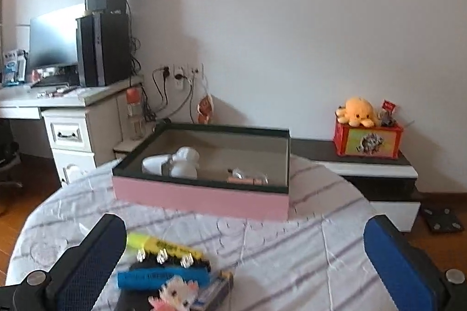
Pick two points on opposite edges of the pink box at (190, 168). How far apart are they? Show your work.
Physical size ~ 30.5 cm
Opposite edges: (119, 163), (288, 176)
Apparent size = sqrt((288 - 119)**2 + (176 - 163)**2) = 169 px
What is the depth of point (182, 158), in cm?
48.1
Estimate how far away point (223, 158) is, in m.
0.59
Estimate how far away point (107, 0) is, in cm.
119.3
